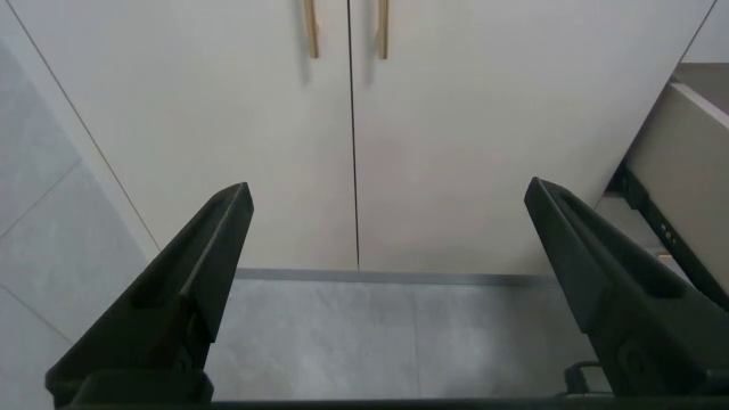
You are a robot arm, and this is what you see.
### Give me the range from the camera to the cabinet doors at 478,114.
Roughly 49.9 centimeters.

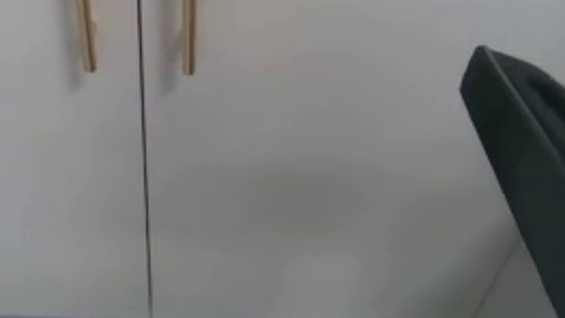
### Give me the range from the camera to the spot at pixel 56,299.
Roughly 83.7 centimeters.

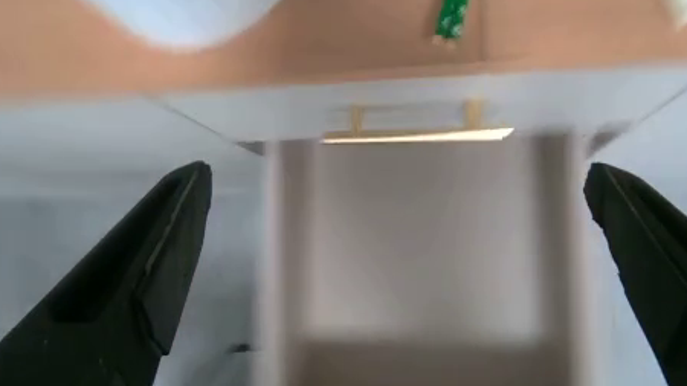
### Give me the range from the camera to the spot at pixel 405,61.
Roughly 26.8 centimeters.

